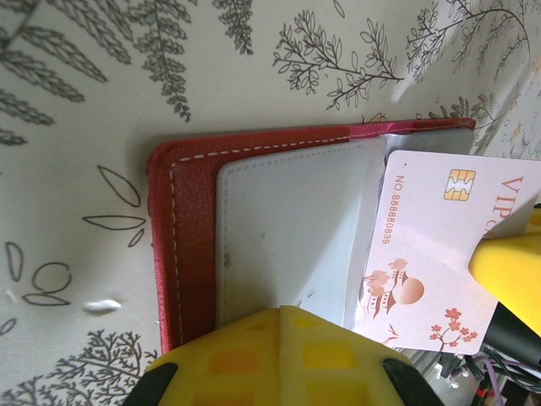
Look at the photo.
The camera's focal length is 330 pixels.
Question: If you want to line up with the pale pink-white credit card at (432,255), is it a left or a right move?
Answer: right

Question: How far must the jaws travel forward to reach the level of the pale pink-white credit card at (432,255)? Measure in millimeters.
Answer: 36

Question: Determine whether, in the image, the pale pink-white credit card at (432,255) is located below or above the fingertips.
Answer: above

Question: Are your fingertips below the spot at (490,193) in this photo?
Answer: yes

